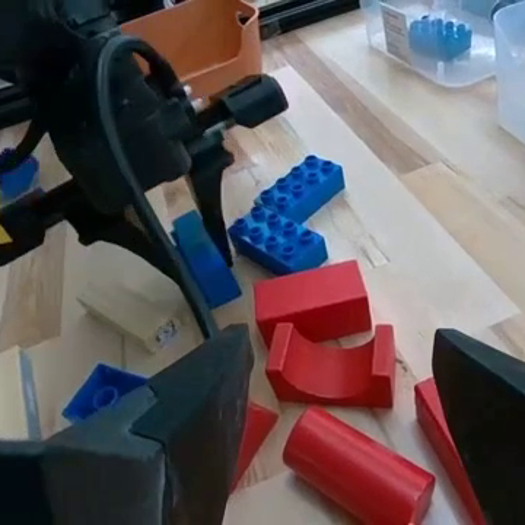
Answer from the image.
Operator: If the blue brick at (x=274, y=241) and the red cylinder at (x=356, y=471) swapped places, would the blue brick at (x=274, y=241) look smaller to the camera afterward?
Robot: no
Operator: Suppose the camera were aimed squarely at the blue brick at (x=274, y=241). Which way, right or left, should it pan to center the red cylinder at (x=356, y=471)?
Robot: right
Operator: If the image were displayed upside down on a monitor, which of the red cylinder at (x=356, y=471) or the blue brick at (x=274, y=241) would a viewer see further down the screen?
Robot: the blue brick
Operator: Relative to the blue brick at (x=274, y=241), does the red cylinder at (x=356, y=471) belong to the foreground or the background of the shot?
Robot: the foreground
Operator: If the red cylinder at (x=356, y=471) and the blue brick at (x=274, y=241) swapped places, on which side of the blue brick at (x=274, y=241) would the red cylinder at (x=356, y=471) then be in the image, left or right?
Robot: left
